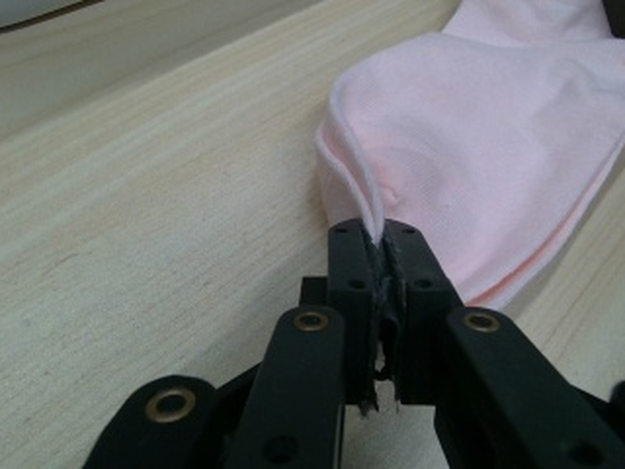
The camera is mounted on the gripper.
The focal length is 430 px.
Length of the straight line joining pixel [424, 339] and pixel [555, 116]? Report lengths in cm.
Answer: 11.2 cm
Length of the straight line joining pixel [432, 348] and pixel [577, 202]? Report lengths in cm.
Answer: 8.2 cm
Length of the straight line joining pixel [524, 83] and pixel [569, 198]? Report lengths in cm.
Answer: 5.2 cm
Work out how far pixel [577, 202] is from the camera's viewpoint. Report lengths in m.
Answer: 0.123 m
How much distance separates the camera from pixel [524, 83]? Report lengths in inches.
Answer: 5.9 in
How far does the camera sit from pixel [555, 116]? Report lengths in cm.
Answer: 14.3 cm
